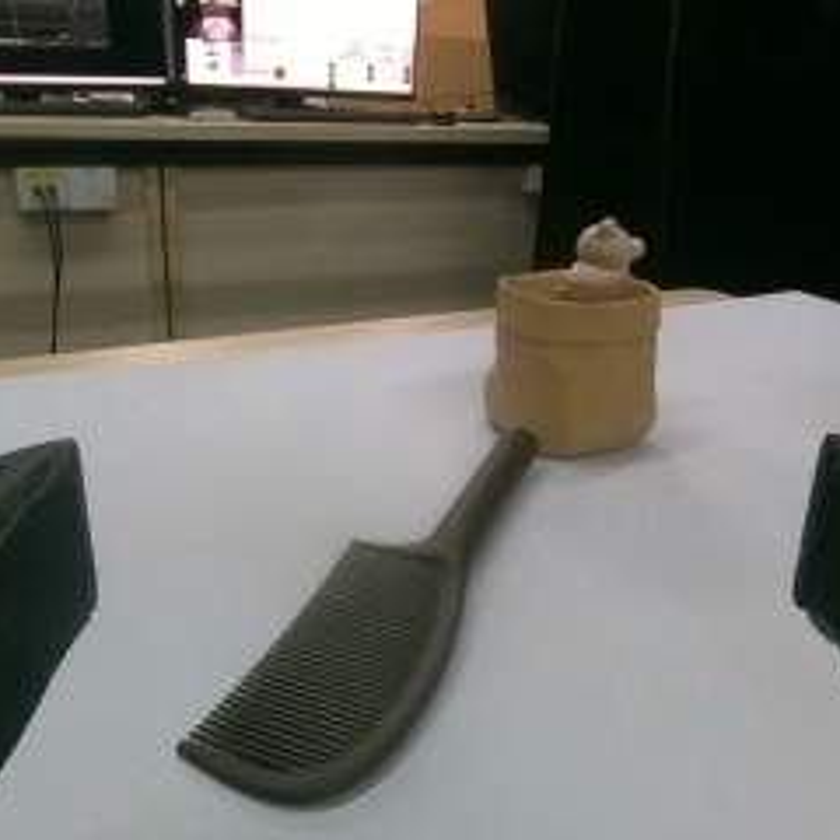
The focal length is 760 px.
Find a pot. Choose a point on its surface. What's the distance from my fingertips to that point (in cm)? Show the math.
Where the fingertips would meet: pixel (433, 470), depth ≈ 11.4 cm
Pot: pixel (575, 362), depth ≈ 34.2 cm
Forward = object depth - fingertip depth = 34.2 - 11.4 = 22.8 cm
Right of the fingertips ≈ 8.4 cm
Down from the fingertips ≈ -3.4 cm
Straight-line distance = √(forward² + right² + down²) = √(22.8² + 8.4² + (-3.4)²) = 24.5 cm
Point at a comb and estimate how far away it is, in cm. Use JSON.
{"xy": [369, 645], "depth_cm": 22.8}
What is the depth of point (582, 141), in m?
1.47
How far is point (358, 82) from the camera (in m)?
1.86
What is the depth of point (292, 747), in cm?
19.6
